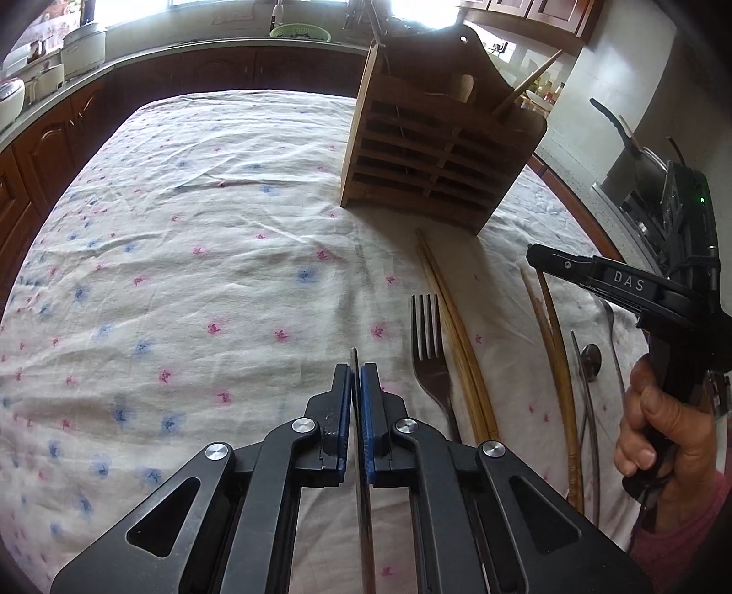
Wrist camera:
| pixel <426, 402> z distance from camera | 14.8 centimetres |
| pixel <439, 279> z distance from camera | 20.1 centimetres |
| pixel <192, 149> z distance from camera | 23.8 centimetres |
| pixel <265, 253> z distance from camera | 17.9 centimetres |
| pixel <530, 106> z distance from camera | 76.7 centimetres |
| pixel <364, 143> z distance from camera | 18.3 centimetres |
